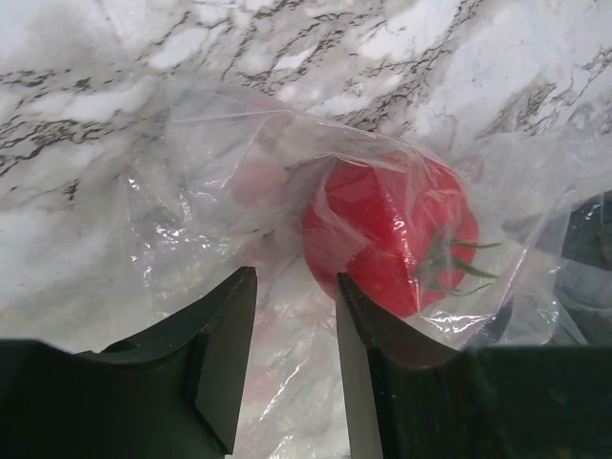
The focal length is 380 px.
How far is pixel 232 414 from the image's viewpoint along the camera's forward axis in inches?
4.18

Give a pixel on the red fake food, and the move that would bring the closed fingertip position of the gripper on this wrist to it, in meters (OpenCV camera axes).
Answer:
(388, 235), offset (0.039, -0.018, 0.002)

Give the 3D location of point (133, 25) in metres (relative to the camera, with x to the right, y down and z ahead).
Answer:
(-0.059, -0.070, 0.124)

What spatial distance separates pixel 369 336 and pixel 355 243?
0.08 m

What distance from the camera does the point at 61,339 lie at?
0.15 metres

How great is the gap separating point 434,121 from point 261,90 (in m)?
0.12

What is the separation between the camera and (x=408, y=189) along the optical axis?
0.16 metres

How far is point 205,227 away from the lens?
165 mm

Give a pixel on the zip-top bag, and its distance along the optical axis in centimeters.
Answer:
(191, 191), 15.5 centimeters

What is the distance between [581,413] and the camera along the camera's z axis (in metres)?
0.03

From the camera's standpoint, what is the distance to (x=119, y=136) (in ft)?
0.44

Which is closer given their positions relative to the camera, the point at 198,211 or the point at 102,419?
the point at 102,419

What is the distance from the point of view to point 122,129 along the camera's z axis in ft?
0.44

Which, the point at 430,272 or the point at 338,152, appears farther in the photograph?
the point at 338,152

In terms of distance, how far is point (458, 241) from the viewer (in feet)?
0.53

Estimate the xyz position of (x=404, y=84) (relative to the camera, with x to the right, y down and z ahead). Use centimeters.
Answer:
(5.2, -8.1, 20.2)

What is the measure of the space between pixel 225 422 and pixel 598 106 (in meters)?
0.42

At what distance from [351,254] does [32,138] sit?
121 millimetres

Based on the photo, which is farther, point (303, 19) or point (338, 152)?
point (338, 152)
